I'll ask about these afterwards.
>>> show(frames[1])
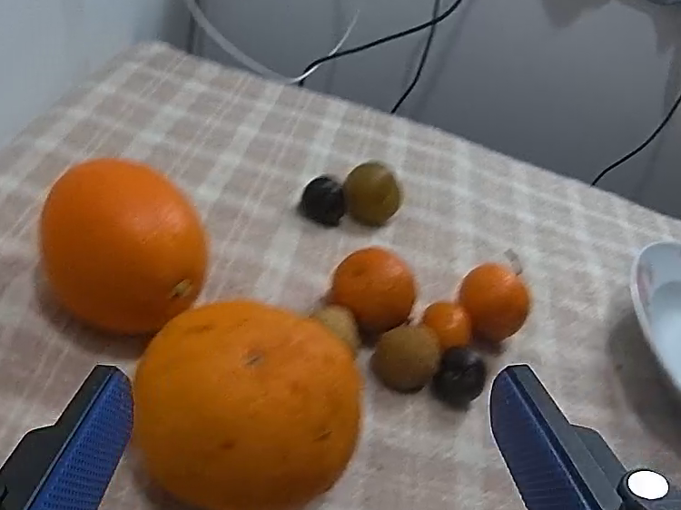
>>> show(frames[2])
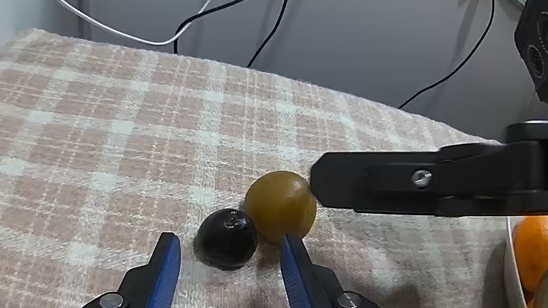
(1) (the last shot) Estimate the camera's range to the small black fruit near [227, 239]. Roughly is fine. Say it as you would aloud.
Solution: Five inches.
